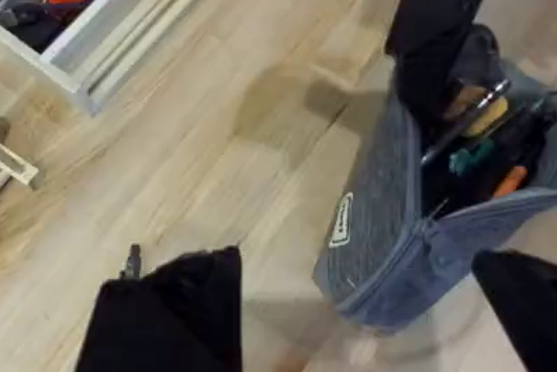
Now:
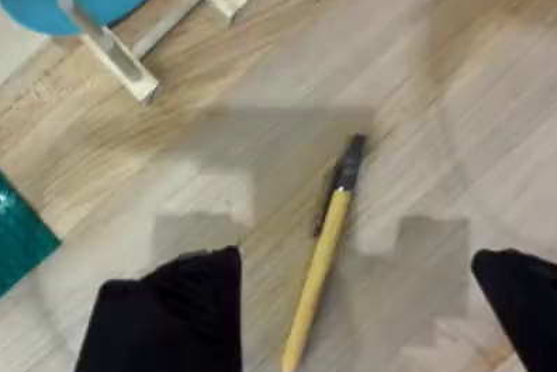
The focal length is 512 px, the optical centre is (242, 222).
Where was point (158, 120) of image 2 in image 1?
out of view
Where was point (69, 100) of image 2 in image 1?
out of view
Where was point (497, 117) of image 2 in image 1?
[235, 211]
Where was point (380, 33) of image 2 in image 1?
[140, 173]
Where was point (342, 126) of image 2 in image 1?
[123, 241]
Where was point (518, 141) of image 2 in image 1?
[254, 224]
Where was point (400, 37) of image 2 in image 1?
[155, 173]
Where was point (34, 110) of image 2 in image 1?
out of view
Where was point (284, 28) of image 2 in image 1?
[73, 184]
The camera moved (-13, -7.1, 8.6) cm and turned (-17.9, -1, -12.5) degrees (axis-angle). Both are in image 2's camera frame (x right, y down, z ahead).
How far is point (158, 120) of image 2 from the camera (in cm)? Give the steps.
In image 1: out of view, so can't triangulate
Depth by eye: about 30.0 cm
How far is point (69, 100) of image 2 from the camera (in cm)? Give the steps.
In image 1: out of view, so can't triangulate
Depth by eye: about 30.0 cm
